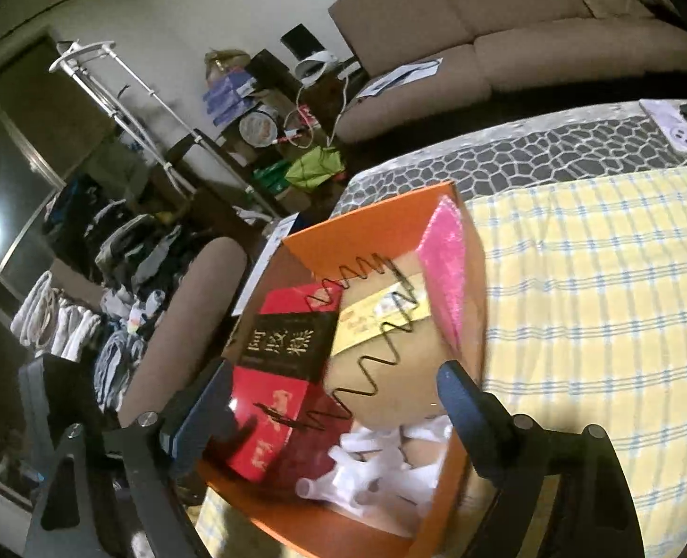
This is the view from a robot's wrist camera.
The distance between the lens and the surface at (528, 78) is 58 centimetres.
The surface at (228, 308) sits 84 centimetres from the camera.
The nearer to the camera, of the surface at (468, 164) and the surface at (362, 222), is the surface at (362, 222).
